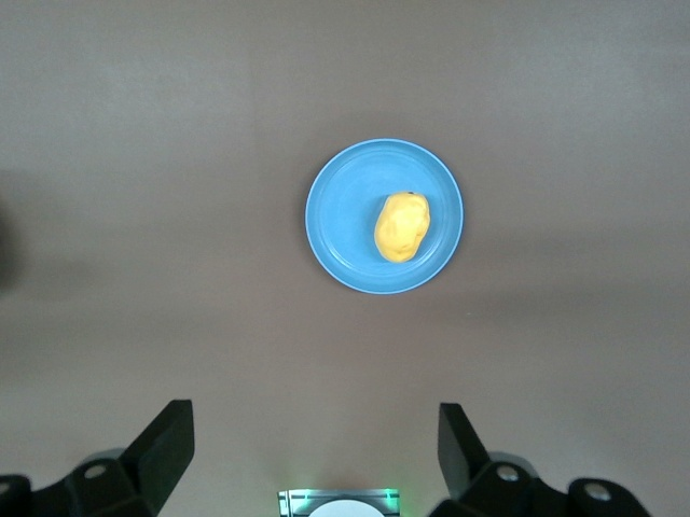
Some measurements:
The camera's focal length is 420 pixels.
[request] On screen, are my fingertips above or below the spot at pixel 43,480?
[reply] Above.
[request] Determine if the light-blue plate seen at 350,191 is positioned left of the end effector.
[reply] No.
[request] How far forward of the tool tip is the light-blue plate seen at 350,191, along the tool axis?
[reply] 15.1 in.
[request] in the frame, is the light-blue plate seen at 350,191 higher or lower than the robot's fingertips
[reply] Higher.
